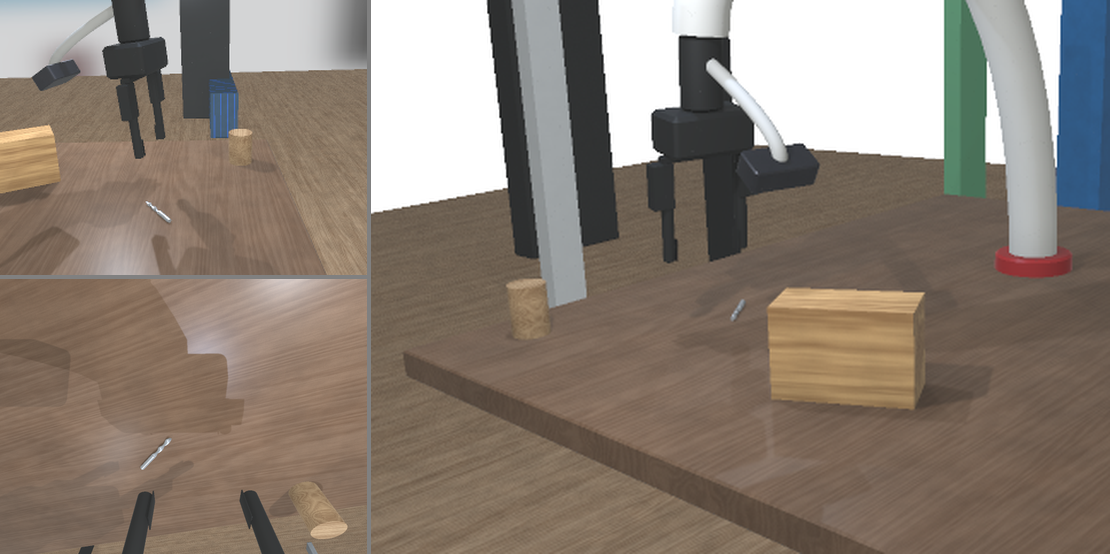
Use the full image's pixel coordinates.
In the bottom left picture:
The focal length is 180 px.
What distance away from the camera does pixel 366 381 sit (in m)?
0.176

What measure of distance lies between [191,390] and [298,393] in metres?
0.110

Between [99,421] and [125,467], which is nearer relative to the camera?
[99,421]

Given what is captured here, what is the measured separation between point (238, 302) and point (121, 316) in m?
0.096

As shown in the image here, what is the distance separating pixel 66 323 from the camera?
15.2 cm

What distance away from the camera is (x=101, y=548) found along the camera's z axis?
1734mm

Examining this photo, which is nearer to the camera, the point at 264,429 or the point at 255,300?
the point at 255,300

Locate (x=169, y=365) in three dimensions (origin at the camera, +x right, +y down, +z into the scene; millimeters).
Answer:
(-13, -49, 169)

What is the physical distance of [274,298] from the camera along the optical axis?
141 mm

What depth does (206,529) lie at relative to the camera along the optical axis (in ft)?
5.064

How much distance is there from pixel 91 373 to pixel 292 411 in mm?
212

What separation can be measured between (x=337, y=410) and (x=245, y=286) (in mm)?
161

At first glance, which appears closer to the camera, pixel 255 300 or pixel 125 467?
pixel 255 300

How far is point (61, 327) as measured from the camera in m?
0.153

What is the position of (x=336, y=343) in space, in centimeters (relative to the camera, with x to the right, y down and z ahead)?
(13.5, -6.5, 15.8)

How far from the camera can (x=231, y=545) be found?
1681 mm

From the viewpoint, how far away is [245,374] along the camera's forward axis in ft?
0.568
